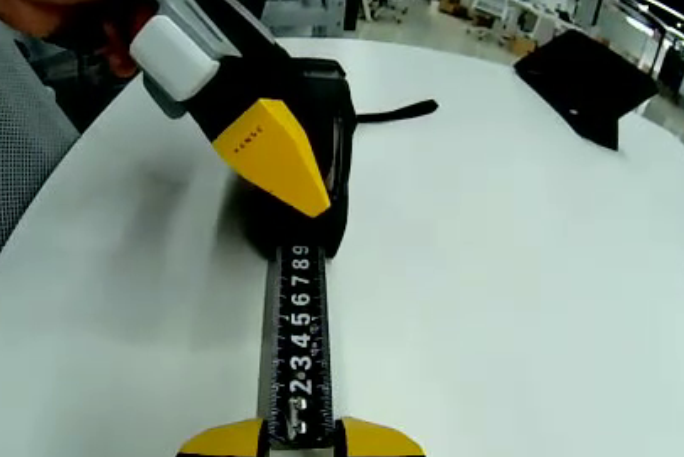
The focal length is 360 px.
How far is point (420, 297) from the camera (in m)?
0.168
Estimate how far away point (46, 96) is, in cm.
24.9
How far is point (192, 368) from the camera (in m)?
0.140
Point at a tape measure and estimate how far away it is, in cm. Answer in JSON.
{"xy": [300, 378], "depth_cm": 12.2}
